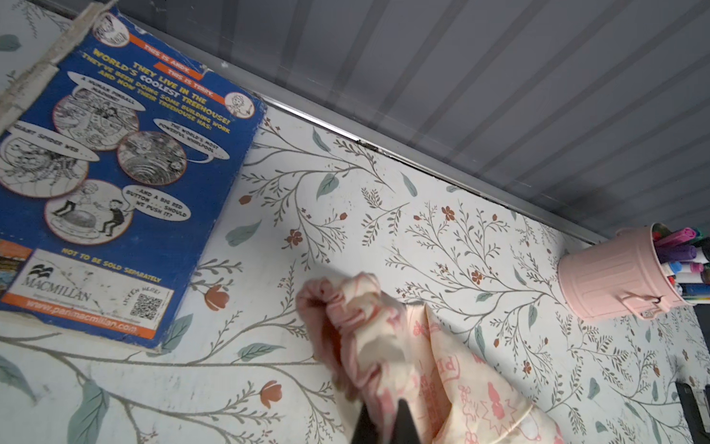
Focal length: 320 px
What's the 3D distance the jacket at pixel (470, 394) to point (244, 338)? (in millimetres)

177

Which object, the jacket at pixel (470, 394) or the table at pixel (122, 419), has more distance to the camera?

jacket

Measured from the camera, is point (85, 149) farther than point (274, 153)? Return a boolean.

false

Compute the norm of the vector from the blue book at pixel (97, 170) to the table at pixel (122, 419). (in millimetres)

139

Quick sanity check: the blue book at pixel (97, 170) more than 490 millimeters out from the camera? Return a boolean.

false

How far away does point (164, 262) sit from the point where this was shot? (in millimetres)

211

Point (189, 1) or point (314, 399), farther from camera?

point (189, 1)

